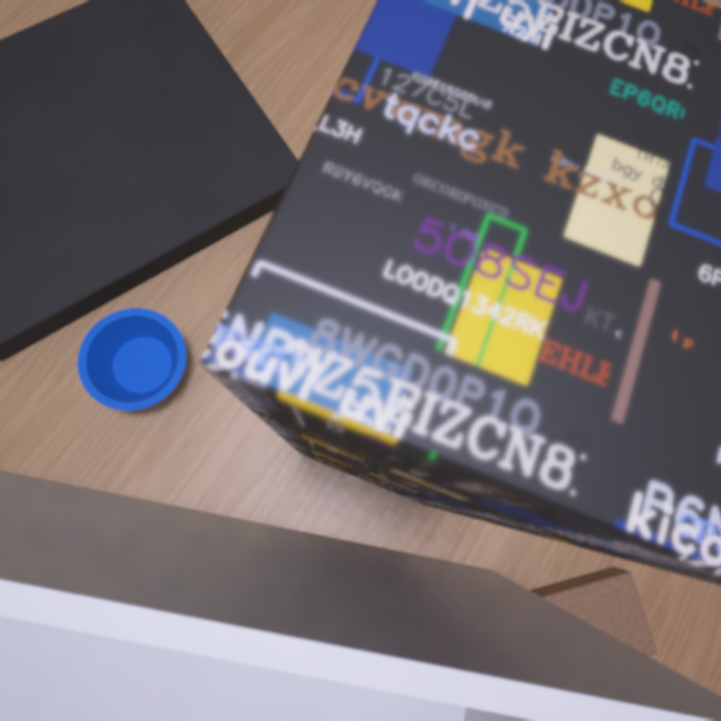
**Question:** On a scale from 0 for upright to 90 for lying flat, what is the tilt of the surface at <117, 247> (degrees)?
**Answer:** 90

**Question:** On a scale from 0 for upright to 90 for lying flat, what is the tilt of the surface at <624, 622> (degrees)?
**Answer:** 90

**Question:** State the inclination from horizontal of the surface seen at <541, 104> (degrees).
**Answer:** 0

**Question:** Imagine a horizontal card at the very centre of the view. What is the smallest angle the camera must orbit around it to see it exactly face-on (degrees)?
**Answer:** 13

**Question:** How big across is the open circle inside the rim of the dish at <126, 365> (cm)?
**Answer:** 5

